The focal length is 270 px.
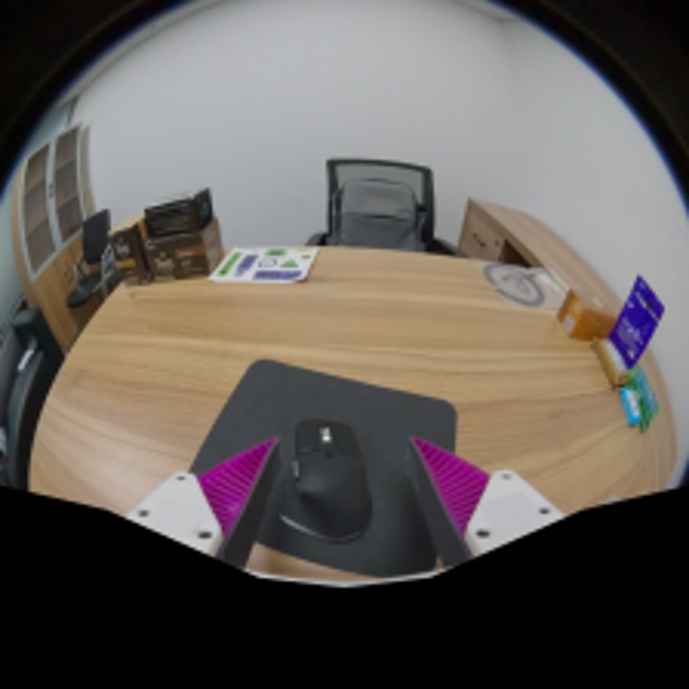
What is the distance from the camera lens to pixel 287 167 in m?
1.316

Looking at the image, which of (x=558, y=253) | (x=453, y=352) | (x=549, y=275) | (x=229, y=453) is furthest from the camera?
(x=558, y=253)

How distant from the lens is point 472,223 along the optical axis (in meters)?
1.110

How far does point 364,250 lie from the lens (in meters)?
0.573

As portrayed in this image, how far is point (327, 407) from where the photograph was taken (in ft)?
0.962

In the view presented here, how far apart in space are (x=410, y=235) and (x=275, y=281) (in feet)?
1.994

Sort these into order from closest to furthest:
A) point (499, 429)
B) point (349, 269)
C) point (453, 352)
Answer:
1. point (499, 429)
2. point (453, 352)
3. point (349, 269)

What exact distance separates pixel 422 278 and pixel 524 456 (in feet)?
1.207

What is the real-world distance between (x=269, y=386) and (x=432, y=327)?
0.250 metres

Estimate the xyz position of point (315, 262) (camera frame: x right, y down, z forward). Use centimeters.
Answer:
(-6.0, -16.2, 52.4)

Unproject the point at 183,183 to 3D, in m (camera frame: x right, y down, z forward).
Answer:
(-1.083, -1.074, 1.304)

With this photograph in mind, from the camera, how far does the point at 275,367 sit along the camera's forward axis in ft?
1.080

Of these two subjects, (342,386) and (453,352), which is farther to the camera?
(453,352)

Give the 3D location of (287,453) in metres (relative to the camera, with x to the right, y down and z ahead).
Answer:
(-0.058, 0.111, 0.252)

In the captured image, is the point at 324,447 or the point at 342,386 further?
the point at 342,386

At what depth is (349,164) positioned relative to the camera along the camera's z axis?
2.905 ft

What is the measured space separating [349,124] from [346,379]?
149.4 centimetres

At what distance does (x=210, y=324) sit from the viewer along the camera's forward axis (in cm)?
38.6

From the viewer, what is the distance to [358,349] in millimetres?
360

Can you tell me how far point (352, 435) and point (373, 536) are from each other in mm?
103

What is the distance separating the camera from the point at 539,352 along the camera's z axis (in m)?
0.365

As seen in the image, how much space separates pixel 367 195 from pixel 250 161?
3.184ft

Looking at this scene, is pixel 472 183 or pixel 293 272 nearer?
pixel 293 272
